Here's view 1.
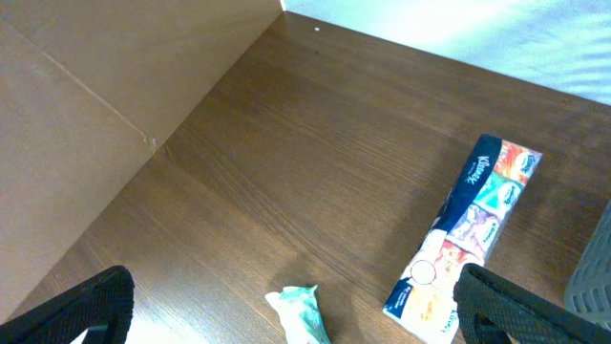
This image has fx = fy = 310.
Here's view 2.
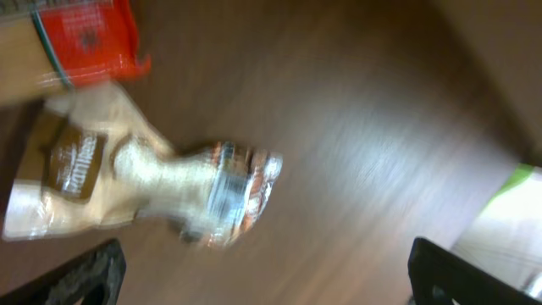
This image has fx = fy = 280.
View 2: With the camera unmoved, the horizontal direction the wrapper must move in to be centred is right.
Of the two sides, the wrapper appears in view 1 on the right.
